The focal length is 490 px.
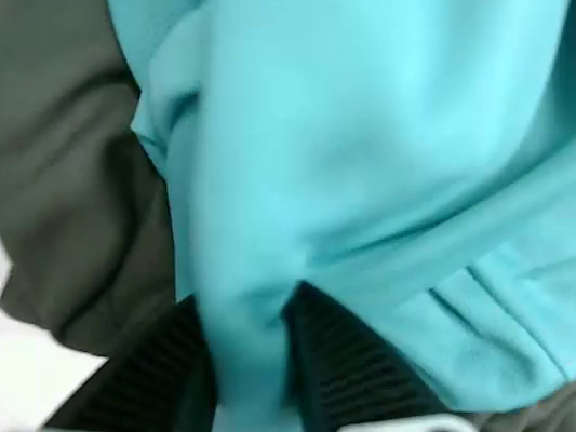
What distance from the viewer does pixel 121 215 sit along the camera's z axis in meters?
0.149

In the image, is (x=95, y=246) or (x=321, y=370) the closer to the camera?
(x=321, y=370)

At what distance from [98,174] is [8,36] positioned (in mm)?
48

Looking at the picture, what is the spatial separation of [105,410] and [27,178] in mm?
90

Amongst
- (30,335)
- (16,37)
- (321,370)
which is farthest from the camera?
(30,335)

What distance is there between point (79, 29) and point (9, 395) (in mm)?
138

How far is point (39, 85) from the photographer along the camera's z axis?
0.139 metres

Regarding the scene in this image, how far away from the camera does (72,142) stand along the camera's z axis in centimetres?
14.3

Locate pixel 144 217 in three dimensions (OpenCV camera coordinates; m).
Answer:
(-0.045, 0.001, 0.153)

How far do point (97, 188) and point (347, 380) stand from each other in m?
0.095

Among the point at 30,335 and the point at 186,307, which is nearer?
the point at 186,307

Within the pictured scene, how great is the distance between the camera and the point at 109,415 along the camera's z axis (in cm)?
8.2

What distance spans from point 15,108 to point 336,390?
119 millimetres

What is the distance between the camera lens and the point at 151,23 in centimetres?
13.8

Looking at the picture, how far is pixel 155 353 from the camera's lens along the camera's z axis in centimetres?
9.8

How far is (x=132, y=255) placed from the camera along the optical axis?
0.153 m

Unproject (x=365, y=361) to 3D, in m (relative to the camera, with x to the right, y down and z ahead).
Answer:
(0.015, 0.028, 0.096)

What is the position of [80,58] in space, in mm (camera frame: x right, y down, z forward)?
(-60, -46, 141)

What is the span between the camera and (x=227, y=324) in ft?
0.376

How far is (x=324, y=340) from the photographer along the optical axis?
4.05 inches

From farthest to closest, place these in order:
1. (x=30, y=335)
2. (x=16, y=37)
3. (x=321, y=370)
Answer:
(x=30, y=335)
(x=16, y=37)
(x=321, y=370)

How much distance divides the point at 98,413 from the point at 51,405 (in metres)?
0.125

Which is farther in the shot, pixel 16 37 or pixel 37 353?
pixel 37 353
